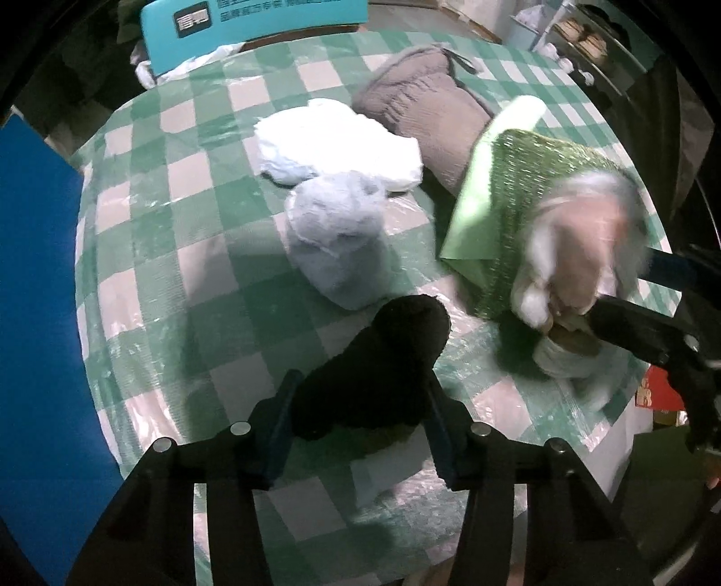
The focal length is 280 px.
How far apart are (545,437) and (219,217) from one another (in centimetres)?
23.2

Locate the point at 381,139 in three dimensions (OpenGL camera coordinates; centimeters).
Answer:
(1.2, 8.6, -12.7)

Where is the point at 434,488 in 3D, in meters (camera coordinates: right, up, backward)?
(0.040, -0.098, -0.119)

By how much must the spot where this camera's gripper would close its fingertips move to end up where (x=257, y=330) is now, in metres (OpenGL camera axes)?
(-0.051, 0.022, -0.001)

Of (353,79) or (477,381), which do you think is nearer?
(477,381)

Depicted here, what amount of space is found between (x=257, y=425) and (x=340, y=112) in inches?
5.95

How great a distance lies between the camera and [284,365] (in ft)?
0.427

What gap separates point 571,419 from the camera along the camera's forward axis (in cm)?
12.6

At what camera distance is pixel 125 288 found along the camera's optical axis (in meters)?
0.113

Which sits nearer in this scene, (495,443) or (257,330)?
(495,443)

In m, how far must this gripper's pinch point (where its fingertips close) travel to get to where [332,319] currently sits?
0.031

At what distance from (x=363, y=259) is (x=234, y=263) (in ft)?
0.235

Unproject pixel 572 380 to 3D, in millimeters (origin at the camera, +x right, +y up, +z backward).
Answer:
(141, -50, -137)

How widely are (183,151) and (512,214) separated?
0.669 ft

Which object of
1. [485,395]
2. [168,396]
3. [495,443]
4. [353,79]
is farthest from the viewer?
[353,79]

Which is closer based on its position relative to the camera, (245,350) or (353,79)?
(245,350)

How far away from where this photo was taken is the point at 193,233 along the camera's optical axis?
0.435 ft

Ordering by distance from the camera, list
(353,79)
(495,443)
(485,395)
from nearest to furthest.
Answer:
(495,443) → (485,395) → (353,79)

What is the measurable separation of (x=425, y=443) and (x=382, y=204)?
0.386 feet

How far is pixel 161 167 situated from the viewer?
133mm

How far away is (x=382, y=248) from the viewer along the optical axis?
4.59 inches

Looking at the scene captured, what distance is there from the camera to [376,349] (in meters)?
0.105

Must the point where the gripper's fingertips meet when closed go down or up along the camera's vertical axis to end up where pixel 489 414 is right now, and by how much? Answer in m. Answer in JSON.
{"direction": "down", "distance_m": 0.027}

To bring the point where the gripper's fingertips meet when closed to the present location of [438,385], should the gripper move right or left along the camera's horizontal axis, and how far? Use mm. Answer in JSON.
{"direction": "right", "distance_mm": 31}

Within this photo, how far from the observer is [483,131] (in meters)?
0.118

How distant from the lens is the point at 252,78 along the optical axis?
0.154 m

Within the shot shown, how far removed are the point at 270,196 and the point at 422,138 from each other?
0.092m
